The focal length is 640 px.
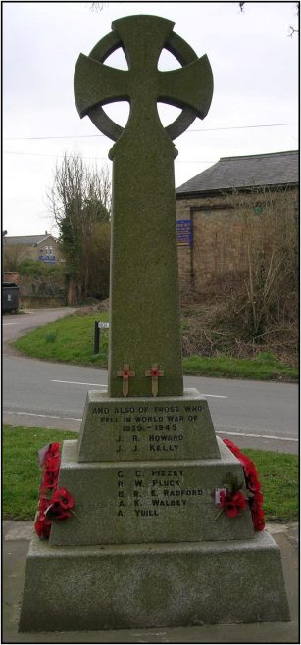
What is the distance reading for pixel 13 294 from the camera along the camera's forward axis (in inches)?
1393

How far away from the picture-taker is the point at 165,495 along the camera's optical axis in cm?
373

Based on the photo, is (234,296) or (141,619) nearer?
(141,619)

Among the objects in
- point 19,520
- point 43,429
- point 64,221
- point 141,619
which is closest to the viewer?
point 141,619

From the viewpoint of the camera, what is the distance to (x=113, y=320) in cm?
402

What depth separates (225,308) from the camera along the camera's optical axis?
57.2 feet

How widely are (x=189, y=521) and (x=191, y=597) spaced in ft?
1.33

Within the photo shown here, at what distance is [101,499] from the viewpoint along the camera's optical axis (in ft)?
12.1

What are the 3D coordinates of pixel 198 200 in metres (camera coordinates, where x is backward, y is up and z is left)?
(-22.59, 4.33, -1.71)

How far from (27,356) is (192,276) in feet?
22.1

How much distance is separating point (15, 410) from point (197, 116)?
7163mm

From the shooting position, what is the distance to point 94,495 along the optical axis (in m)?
3.68

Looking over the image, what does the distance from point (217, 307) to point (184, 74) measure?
46.6 feet

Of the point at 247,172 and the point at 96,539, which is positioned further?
the point at 247,172

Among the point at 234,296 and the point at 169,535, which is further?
the point at 234,296

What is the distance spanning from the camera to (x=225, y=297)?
19.1 m

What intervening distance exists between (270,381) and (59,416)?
583 centimetres

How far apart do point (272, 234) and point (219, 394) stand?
252 inches

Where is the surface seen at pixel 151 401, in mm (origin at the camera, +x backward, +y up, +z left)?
(-3896, -483, -6)

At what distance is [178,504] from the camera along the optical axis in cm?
373

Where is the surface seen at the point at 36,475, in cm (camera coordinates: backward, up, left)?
(-630, -152, 113)

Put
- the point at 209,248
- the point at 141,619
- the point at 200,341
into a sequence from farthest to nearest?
the point at 209,248 > the point at 200,341 > the point at 141,619

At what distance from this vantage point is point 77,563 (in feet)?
11.5
